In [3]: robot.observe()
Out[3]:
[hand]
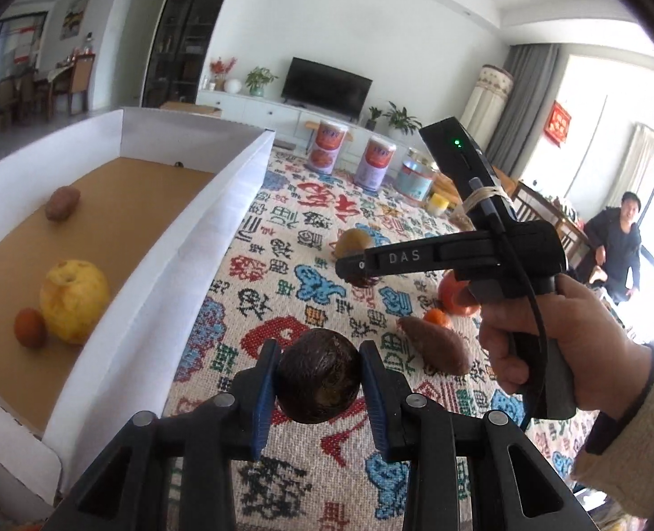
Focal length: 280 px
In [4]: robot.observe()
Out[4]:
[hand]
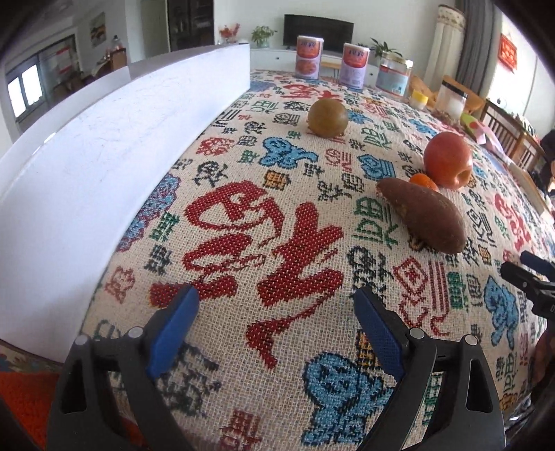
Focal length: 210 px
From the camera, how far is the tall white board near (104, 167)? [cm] about 10.5 cm
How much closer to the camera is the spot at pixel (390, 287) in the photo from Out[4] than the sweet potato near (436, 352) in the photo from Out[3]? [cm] 12.5 cm
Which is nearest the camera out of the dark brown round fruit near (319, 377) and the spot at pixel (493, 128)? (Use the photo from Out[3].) the dark brown round fruit near (319, 377)
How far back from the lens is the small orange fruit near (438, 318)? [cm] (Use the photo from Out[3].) about 28.9 cm
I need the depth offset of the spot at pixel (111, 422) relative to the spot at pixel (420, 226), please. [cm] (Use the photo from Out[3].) about -48.5 cm
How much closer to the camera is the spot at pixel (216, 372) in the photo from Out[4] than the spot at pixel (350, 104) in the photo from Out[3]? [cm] 251.4 cm
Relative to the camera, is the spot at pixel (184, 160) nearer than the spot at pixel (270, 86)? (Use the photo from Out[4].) yep
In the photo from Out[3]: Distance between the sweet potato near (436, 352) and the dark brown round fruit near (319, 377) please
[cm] about 19.2 cm
